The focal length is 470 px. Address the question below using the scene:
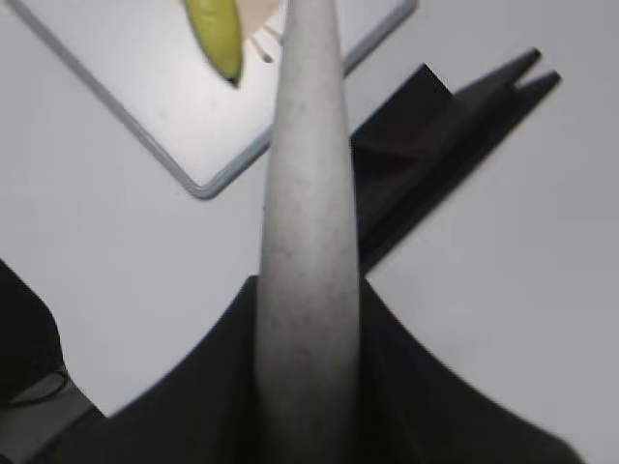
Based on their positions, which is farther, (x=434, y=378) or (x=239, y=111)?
(x=239, y=111)

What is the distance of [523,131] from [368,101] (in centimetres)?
11.8

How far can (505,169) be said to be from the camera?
0.354 m

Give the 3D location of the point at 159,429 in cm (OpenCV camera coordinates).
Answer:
(-1.9, 2.8, 6.1)

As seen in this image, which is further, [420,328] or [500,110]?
[420,328]

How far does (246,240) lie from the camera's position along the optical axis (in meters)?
0.343

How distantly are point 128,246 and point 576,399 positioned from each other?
1.167 feet

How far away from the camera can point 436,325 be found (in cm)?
35.7

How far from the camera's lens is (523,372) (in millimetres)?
363

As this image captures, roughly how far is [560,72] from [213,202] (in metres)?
0.271

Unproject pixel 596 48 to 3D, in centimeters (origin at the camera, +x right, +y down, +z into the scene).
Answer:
(21.0, -12.2, 35.3)

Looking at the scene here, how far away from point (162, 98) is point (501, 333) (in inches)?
11.84

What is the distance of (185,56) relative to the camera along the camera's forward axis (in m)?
0.327

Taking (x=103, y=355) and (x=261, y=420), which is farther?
(x=103, y=355)

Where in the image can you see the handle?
(307,222)

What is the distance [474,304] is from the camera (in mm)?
358

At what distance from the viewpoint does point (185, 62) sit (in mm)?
328

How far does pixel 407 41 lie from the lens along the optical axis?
1.116 ft
